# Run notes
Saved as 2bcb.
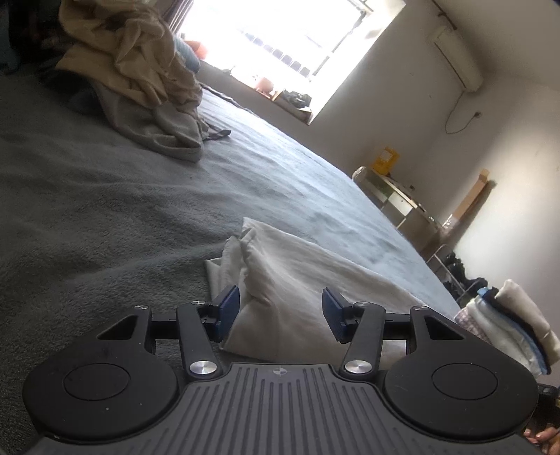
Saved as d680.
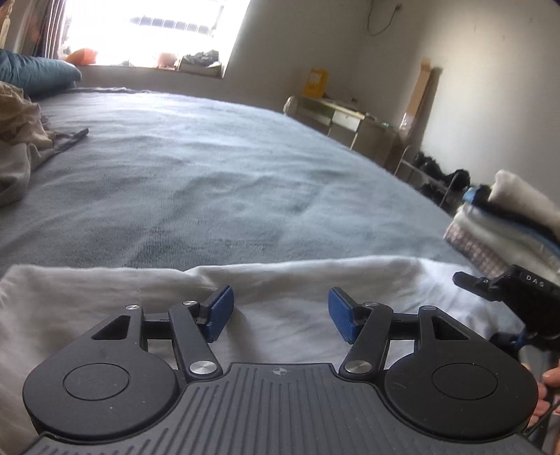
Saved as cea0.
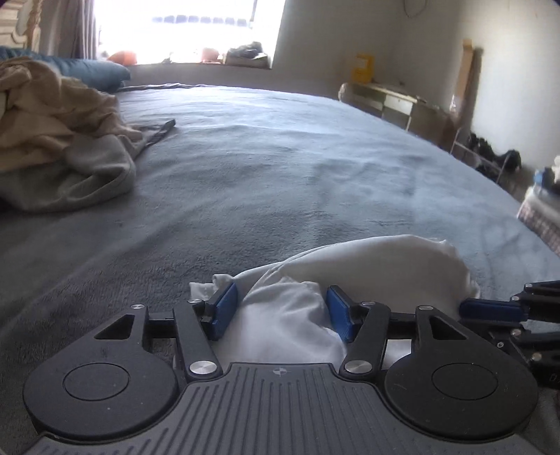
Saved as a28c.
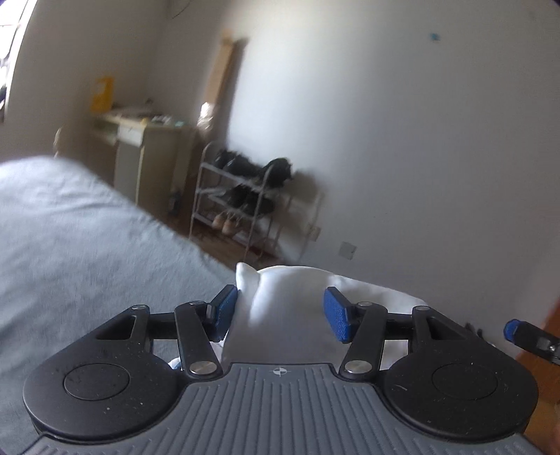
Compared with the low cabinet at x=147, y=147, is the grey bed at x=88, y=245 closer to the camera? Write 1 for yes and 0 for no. 1
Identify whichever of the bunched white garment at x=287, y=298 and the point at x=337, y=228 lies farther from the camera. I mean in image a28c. the point at x=337, y=228
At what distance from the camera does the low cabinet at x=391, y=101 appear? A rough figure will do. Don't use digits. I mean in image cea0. one thousand six hundred forty-one millimetres
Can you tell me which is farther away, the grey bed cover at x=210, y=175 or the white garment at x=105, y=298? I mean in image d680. the grey bed cover
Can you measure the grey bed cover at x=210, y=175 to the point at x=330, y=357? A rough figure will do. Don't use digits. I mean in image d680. three hundred thirty millimetres
